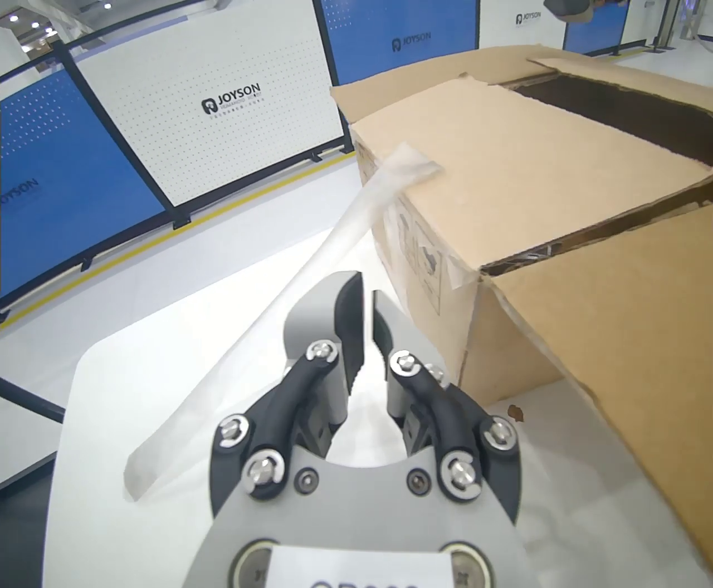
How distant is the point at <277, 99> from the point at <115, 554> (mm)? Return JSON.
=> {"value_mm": 2346}
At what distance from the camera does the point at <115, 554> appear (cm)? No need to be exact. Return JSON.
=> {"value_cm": 19}
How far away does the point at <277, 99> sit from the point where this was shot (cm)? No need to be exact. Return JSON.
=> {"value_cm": 185}
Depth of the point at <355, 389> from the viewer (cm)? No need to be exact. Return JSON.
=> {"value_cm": 25}
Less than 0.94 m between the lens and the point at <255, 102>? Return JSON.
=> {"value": false}
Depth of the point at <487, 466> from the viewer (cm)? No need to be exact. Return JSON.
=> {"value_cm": 6}
